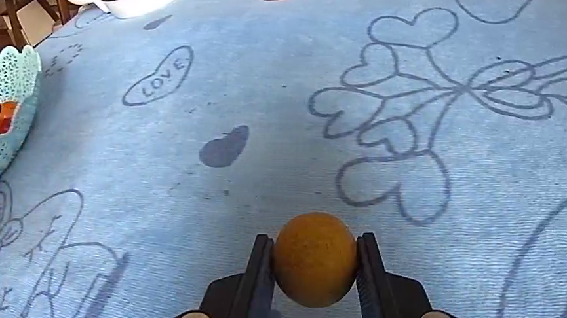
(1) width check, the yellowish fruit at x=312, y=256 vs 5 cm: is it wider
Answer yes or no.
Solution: No
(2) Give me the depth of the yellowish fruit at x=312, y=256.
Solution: Close to 10.7 cm.
